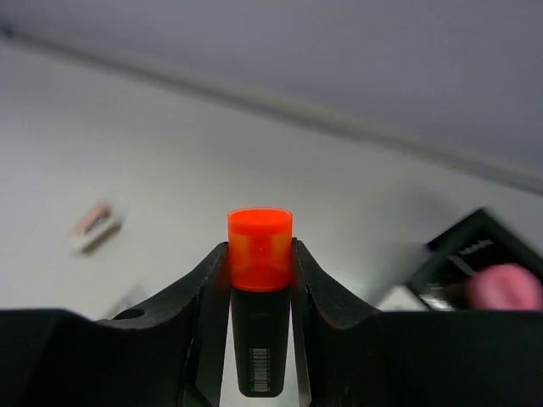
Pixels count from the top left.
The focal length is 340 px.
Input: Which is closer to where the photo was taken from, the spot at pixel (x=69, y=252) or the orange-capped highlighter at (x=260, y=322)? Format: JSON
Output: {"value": "orange-capped highlighter at (x=260, y=322)"}
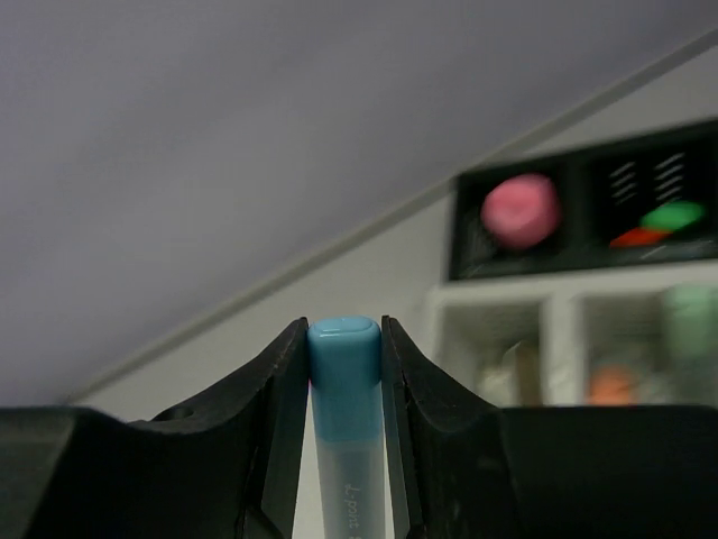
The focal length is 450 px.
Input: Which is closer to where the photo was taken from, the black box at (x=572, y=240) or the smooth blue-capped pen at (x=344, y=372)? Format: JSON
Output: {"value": "smooth blue-capped pen"}
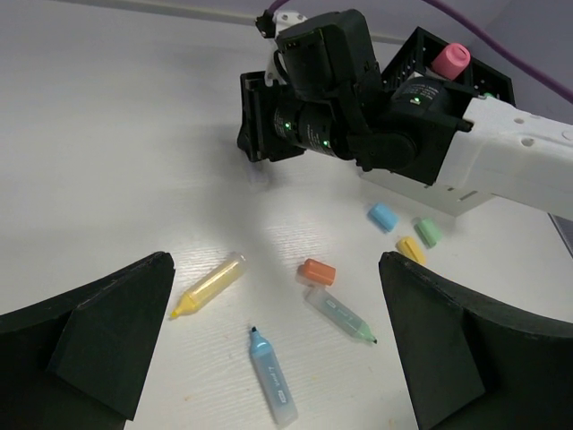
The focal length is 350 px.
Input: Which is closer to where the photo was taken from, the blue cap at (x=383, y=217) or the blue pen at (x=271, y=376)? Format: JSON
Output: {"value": "blue pen"}
